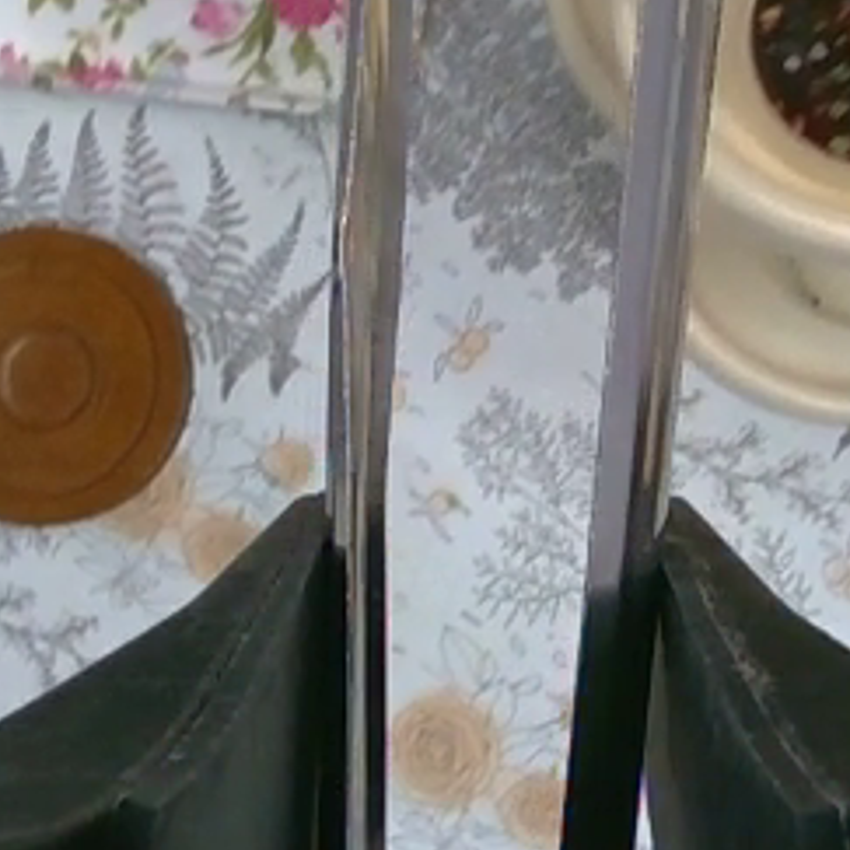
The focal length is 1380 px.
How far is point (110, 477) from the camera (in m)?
0.495
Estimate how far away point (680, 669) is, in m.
0.109
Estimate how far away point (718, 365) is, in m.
0.473
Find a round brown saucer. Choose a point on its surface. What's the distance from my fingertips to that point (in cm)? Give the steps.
Where the fingertips would meet: pixel (492, 524), depth ≈ 14.9 cm
Round brown saucer: pixel (40, 348), depth ≈ 50.2 cm
Forward = object depth - fingertip depth = 50.2 - 14.9 = 35.3 cm
Right of the fingertips ≈ -16.8 cm
Down from the fingertips ≈ -1.9 cm
Total distance = √(forward² + right² + down²) = √(35.3² + (-16.8)² + (-1.9)²) = 39.1 cm
